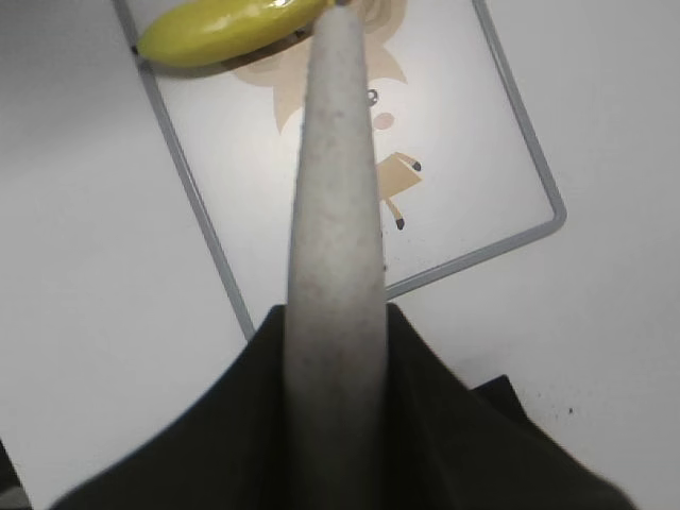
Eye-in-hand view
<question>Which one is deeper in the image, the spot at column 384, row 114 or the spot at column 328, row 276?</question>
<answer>The spot at column 384, row 114</answer>
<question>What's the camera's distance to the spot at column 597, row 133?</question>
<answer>Roughly 13.7 inches</answer>
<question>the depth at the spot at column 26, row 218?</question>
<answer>Roughly 13.7 inches</answer>
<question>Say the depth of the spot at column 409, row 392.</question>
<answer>Roughly 3.2 inches</answer>
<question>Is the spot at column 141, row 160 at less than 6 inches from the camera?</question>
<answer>No</answer>
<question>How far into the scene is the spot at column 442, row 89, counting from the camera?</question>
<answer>Roughly 13.6 inches</answer>
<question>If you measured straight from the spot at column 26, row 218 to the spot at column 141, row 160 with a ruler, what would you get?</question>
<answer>Roughly 3.4 inches</answer>
